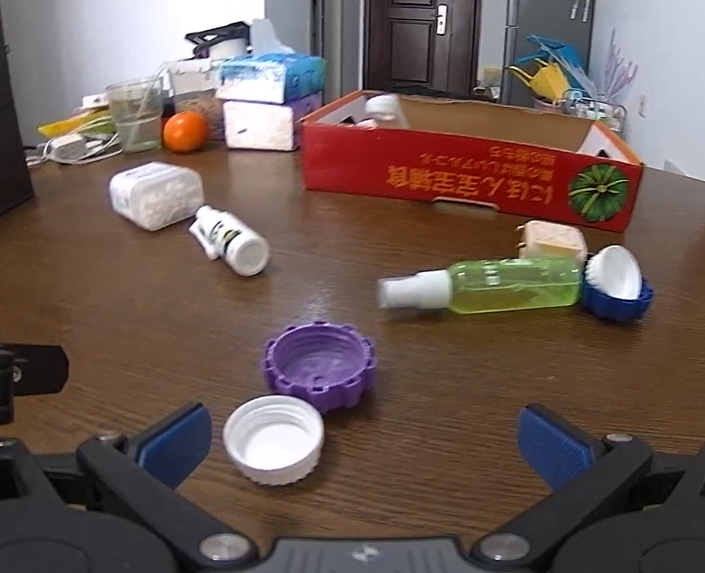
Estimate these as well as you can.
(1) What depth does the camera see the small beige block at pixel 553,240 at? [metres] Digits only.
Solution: 0.310
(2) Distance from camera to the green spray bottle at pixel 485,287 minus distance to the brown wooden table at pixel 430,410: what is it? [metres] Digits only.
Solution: 0.050
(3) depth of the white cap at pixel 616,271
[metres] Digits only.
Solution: 0.280
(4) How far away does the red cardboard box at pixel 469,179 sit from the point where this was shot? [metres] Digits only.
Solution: 0.420
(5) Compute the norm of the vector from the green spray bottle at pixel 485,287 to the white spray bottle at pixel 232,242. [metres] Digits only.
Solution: 0.169
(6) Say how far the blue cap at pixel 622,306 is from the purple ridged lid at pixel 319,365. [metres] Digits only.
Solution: 0.192
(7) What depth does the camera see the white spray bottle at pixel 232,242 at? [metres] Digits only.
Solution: 0.318
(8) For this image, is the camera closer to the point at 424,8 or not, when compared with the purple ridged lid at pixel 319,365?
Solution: no
